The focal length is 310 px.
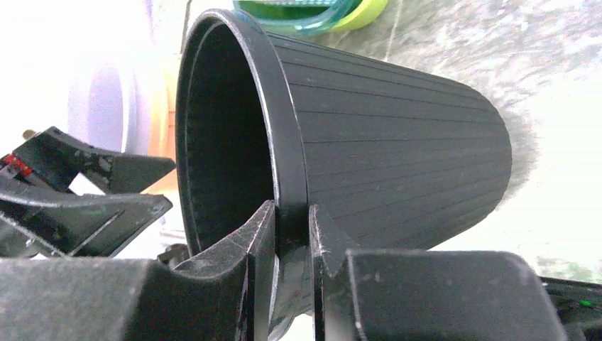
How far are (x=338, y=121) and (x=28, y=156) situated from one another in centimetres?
27.6

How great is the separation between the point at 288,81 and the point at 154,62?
292 millimetres

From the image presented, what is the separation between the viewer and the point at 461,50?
1.246 ft

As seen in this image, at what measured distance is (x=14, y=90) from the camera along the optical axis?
0.648 meters

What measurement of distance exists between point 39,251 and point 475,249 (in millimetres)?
437

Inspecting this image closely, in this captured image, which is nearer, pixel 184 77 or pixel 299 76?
pixel 299 76

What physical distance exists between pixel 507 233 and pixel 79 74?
2.094 feet

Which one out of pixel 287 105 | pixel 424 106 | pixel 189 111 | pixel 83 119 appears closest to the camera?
pixel 287 105

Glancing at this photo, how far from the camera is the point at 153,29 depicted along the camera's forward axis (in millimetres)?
855

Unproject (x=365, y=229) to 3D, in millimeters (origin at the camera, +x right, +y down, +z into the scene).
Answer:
(34, 35, 177)

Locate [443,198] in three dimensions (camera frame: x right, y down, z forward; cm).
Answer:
(10.7, 2.3, 24.1)

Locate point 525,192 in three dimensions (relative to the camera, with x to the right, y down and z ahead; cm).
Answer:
(24.8, 2.6, 34.5)

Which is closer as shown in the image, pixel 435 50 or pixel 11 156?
pixel 11 156

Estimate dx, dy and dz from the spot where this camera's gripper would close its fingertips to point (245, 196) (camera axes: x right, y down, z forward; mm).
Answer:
(-59, 10, 180)

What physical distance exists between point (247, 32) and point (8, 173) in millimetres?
236

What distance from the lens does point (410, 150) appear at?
0.215 metres

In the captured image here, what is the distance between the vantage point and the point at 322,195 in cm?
15.7

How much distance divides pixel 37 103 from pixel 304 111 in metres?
0.794

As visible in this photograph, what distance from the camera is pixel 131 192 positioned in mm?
335

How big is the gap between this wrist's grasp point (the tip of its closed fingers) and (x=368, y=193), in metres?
0.054

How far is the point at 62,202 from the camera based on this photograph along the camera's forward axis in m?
0.224

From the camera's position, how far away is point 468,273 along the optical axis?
34mm

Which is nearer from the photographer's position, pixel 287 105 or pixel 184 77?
pixel 287 105

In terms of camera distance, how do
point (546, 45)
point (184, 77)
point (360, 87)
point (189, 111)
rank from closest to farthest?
point (360, 87) < point (184, 77) < point (189, 111) < point (546, 45)

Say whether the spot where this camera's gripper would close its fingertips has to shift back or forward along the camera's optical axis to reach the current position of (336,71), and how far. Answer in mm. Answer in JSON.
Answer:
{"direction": "forward", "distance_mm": 42}

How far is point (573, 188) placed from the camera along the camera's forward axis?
1.049 feet

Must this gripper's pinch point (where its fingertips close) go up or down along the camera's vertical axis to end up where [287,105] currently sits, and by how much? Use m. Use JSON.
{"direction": "up", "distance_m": 0.050}
